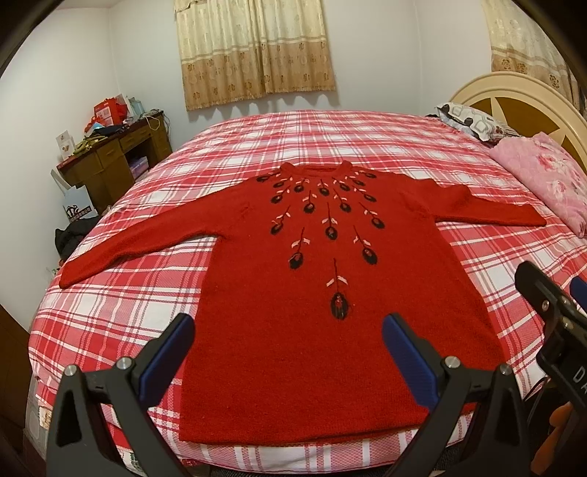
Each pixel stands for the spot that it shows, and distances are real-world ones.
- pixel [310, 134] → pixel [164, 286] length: 0.75 meters
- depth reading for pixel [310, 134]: 0.78 meters
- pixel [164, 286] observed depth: 0.29 meters
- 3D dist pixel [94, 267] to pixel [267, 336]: 0.38 meters
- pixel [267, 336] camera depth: 0.23 meters
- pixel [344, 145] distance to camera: 0.65 meters
